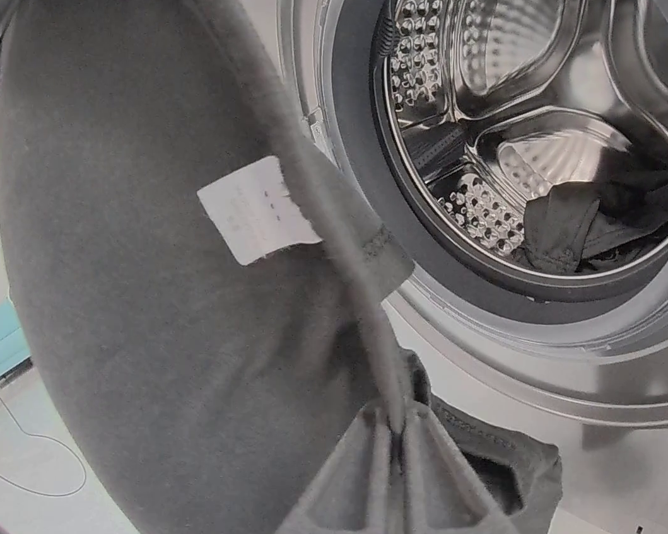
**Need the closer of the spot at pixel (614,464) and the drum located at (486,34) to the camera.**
spot at pixel (614,464)

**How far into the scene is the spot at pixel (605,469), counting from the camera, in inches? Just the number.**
8.0

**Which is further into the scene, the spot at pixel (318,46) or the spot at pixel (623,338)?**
spot at pixel (318,46)

